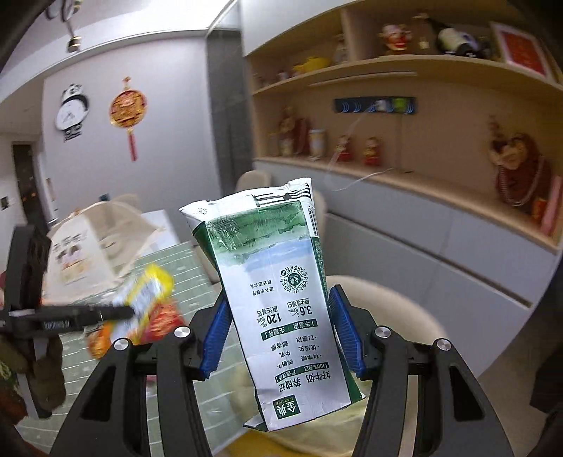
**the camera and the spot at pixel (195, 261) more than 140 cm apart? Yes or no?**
No.

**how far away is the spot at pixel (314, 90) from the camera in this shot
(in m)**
1.123

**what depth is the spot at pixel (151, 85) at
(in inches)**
55.5

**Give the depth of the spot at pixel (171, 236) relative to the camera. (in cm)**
88.8

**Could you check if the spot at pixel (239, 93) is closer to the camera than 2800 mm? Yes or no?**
Yes.

